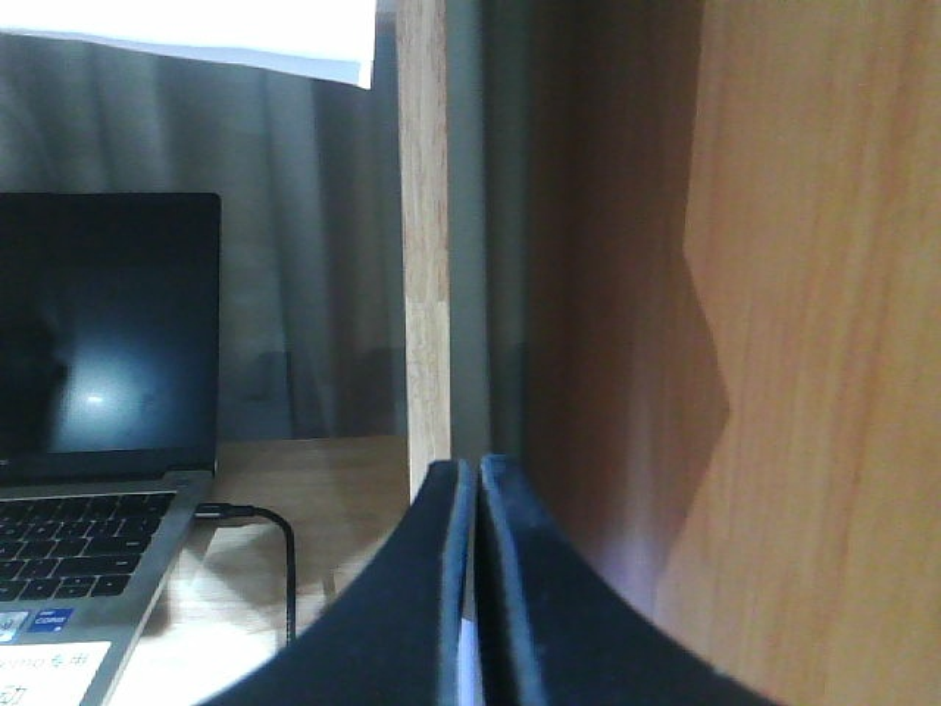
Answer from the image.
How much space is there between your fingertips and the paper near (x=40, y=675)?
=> From the fingertips, the distance to the paper near (x=40, y=675) comes to 33.8 cm.
